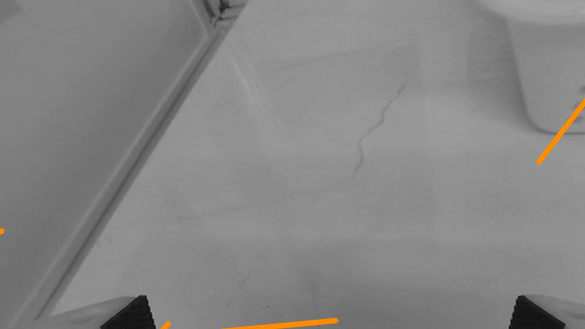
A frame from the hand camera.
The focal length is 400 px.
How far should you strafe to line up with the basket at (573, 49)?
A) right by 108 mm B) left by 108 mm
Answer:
A)
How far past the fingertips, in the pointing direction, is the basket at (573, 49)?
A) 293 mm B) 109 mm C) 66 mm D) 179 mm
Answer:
B)
